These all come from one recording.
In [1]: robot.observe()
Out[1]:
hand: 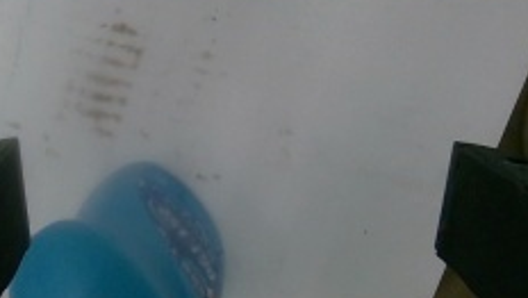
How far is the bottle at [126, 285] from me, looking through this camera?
Approximately 160 mm.
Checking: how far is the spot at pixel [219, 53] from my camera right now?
Approximately 304 mm.
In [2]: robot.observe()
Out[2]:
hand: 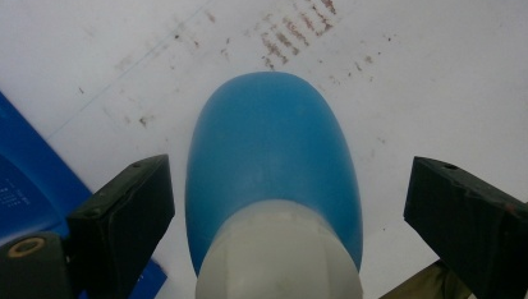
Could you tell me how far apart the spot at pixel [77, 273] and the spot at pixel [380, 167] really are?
Approximately 229 mm.
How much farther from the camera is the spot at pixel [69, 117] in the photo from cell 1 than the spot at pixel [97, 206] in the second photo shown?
236 mm.
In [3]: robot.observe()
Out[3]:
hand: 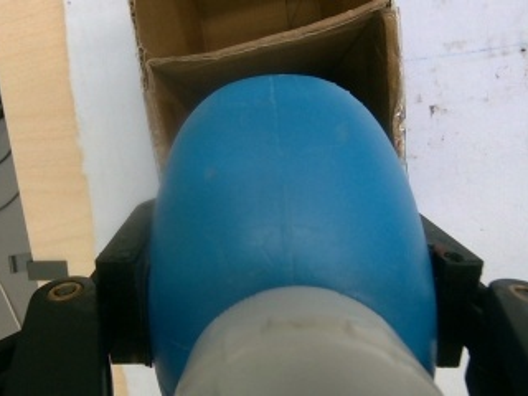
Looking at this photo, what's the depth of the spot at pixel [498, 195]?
Approximately 305 mm.
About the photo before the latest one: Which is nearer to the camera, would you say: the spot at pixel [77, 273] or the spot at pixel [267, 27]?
The spot at pixel [77, 273].
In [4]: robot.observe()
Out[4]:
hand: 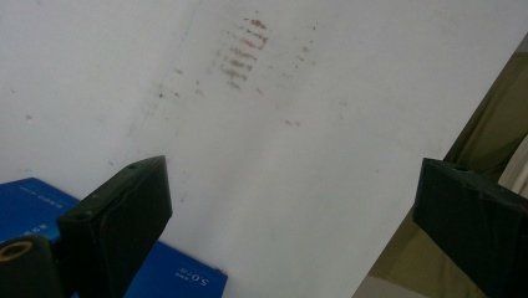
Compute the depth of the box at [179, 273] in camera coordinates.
Approximately 272 mm.
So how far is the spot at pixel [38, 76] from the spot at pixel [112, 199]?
Approximately 312 mm.
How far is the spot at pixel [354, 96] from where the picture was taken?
Approximately 279 mm.
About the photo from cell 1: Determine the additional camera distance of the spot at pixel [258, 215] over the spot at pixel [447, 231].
Approximately 216 mm.
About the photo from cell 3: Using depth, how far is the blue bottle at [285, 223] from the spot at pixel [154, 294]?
Approximately 32 mm.
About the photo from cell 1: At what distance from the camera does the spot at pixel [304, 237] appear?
Approximately 323 mm.
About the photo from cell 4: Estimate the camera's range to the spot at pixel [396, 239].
Approximately 390 mm.
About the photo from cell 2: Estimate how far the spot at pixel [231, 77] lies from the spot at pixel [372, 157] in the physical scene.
Approximately 139 mm.
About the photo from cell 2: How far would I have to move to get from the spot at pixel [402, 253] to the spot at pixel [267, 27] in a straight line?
Approximately 231 mm.
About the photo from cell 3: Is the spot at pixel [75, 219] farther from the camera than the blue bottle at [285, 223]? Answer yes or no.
Yes.
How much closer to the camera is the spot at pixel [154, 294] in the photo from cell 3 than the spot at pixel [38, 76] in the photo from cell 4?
212 mm.
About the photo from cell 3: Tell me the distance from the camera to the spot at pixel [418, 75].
Approximately 294 mm.
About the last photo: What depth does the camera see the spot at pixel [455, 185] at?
Approximately 77 mm.
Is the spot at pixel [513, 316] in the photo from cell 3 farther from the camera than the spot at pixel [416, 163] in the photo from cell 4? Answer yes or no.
No.
